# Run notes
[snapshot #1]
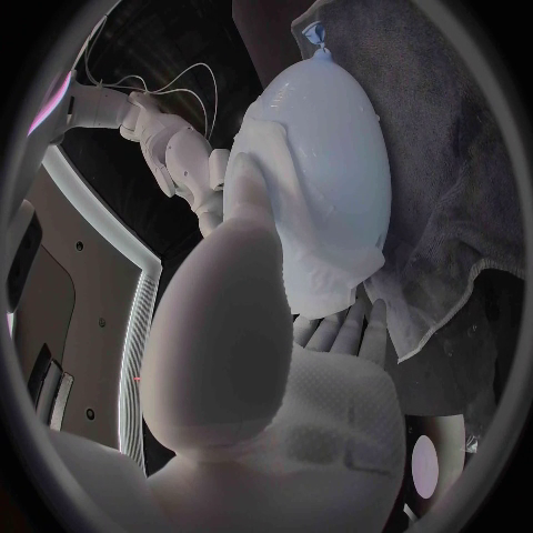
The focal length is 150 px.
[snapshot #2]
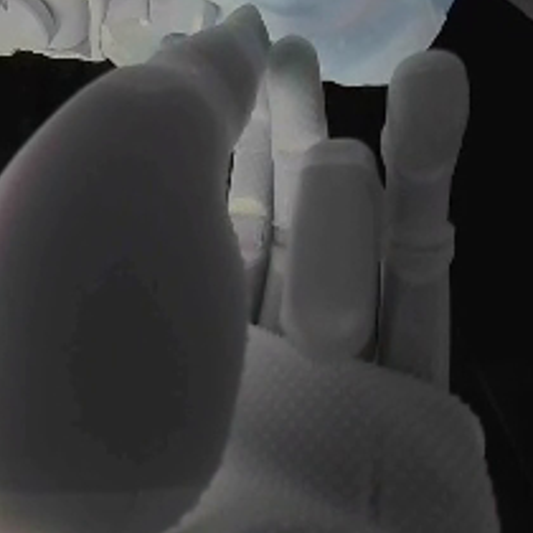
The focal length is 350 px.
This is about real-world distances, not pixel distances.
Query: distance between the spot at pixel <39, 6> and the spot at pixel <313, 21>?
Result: That's roughly 23.8 centimetres.
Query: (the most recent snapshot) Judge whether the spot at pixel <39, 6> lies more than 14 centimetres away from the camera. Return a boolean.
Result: True
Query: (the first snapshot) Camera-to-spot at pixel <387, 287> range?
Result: Close to 16.9 centimetres.
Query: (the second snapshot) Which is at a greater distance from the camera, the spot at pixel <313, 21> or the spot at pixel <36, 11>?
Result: That would be the spot at pixel <36, 11>.
